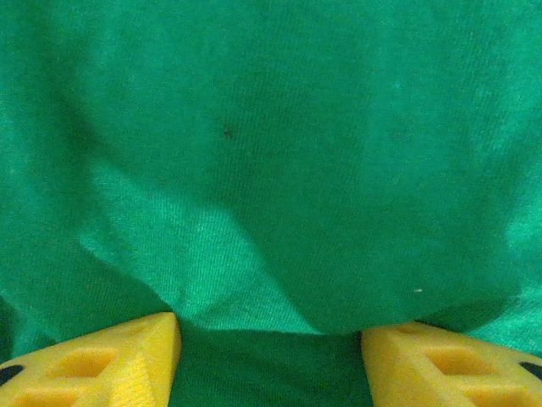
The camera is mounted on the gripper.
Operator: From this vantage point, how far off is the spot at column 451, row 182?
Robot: 2.8 inches.
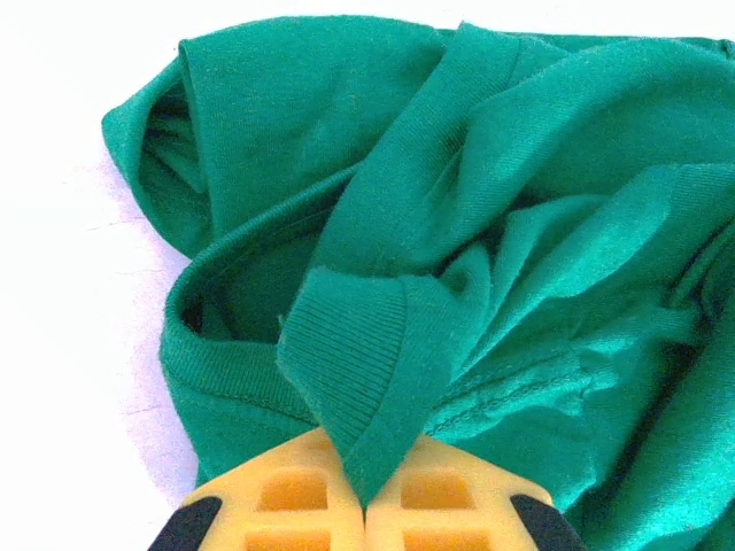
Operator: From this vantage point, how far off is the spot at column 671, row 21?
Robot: 7.8 inches.
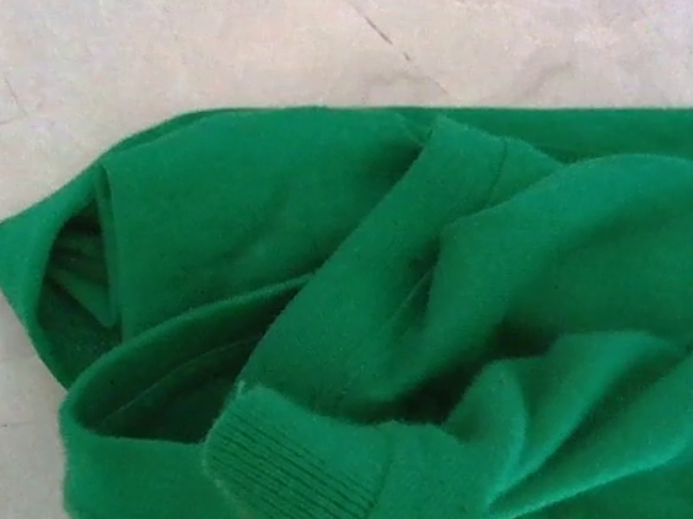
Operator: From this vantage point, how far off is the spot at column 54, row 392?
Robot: 6.3 inches.
